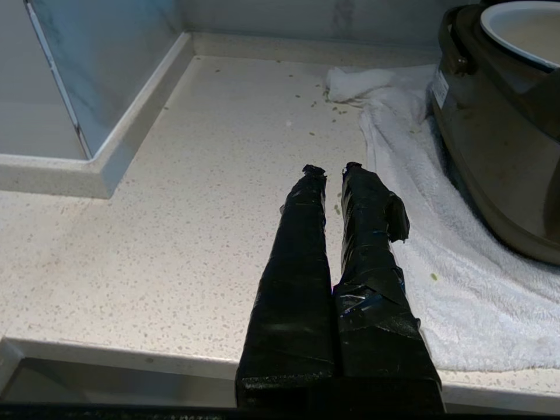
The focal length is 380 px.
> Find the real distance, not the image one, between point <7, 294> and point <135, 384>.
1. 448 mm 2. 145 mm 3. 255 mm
2
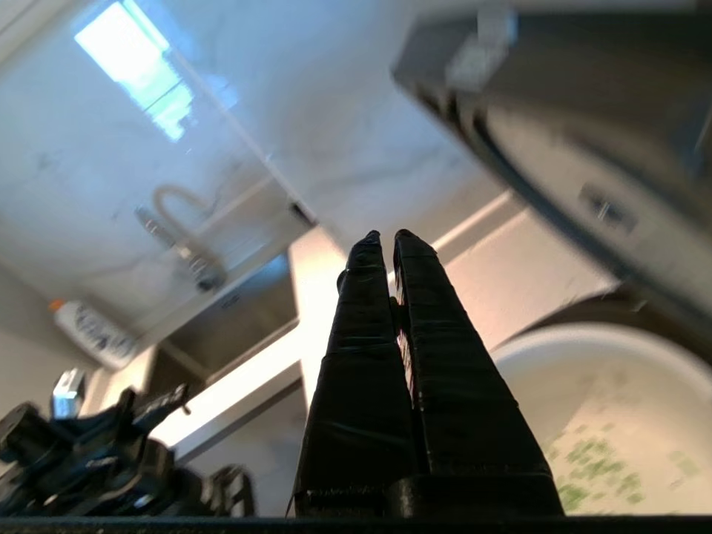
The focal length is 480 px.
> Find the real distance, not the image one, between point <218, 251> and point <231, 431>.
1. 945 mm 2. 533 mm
2
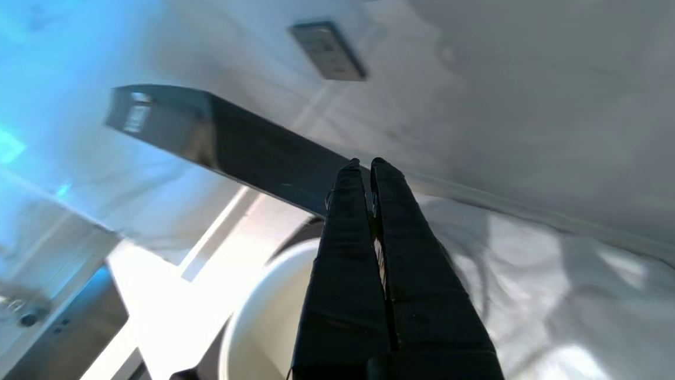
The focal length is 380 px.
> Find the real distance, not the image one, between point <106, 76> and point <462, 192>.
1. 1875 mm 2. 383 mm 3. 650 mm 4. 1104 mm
3
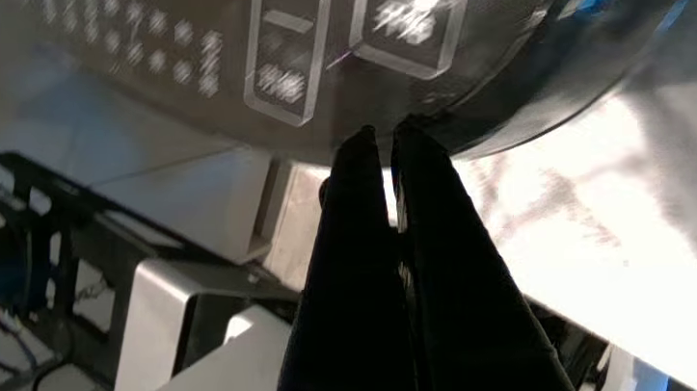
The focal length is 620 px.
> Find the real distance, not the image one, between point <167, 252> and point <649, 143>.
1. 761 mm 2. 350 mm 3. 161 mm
2
